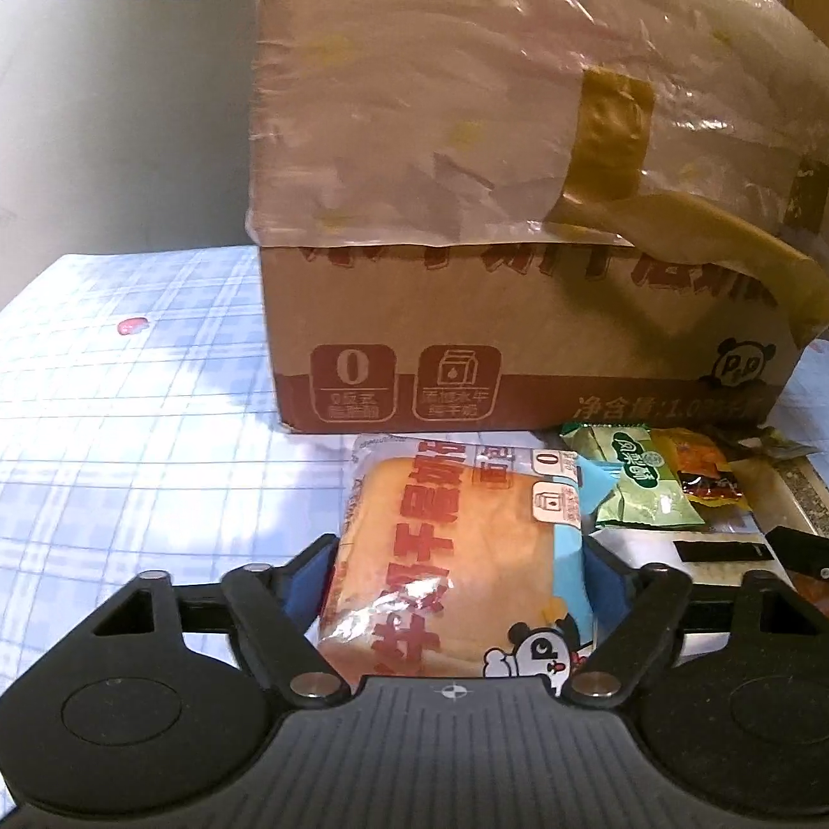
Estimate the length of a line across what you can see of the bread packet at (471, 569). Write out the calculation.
Actual span ≈ 6.9 cm
Edges: (337, 558), (583, 579)
Apparent span = √((583 - 337)² + (579 - 558)²) = 247 px
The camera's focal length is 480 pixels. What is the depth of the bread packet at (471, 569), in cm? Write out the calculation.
Depth = focal length × actual span / apparent span = 480 × 6.9 / 247 = 13.4 cm
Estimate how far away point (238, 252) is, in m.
0.37
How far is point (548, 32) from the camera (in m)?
0.11
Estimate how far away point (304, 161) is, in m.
0.13
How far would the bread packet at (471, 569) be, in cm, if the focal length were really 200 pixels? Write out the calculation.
Depth = focal length × actual span / apparent span = 200 × 6.9 / 247 = 5.6 cm
